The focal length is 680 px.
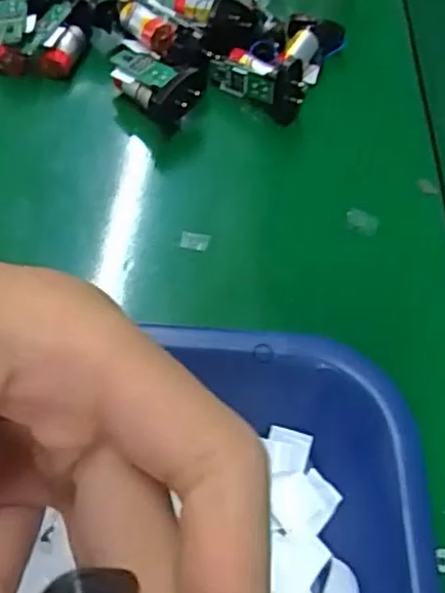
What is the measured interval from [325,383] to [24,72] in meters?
0.228

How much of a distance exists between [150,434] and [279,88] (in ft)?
0.829

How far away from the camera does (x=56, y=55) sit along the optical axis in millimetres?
339

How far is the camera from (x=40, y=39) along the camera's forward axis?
1.104ft

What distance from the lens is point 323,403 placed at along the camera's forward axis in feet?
0.813

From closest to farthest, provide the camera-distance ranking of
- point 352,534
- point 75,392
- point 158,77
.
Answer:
point 75,392
point 352,534
point 158,77

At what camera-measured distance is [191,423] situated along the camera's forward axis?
124mm

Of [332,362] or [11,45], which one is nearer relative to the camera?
[332,362]

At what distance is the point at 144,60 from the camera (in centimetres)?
33.5

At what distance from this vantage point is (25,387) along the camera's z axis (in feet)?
0.409

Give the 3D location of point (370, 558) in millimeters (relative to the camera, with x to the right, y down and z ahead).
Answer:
(48, 84, 230)

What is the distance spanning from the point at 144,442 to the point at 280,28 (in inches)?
11.22

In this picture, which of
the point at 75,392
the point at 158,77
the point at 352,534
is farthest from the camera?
the point at 158,77

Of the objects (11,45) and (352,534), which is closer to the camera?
(352,534)

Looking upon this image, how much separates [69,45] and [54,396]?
0.893 feet

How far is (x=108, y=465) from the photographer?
0.136 m

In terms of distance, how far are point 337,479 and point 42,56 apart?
0.808 ft

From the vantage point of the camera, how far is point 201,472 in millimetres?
122

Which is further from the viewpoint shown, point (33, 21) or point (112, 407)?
point (33, 21)

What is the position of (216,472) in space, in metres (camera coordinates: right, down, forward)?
(-0.001, 0.030, 0.122)

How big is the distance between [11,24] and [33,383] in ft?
0.880

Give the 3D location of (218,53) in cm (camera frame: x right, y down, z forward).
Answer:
(-0.2, -13.0, 35.1)

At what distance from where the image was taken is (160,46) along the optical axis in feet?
1.111
